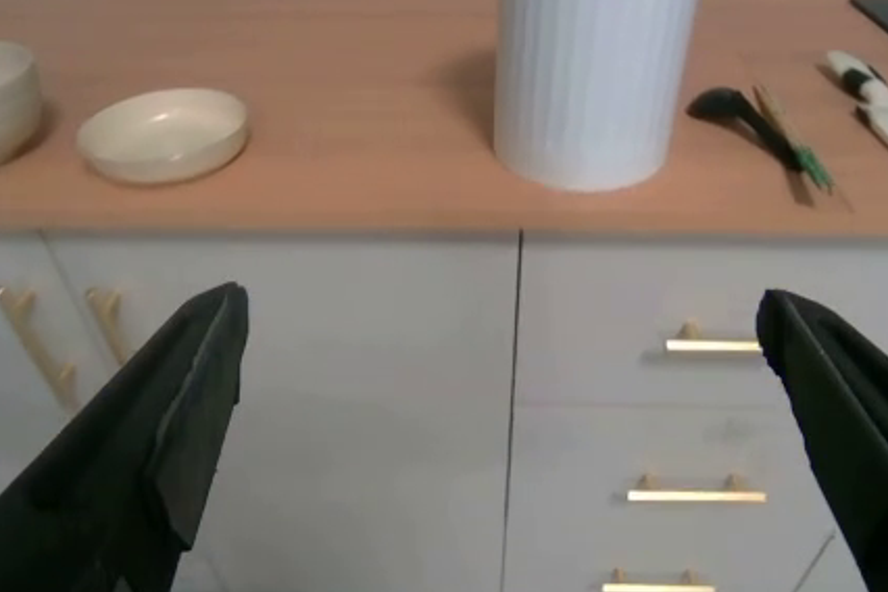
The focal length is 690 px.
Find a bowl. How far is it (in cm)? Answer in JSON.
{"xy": [165, 136], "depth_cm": 56.7}
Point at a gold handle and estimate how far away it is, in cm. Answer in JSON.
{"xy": [13, 301], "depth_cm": 56.8}
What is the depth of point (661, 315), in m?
0.560
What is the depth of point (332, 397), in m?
0.644
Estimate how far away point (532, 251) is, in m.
0.517
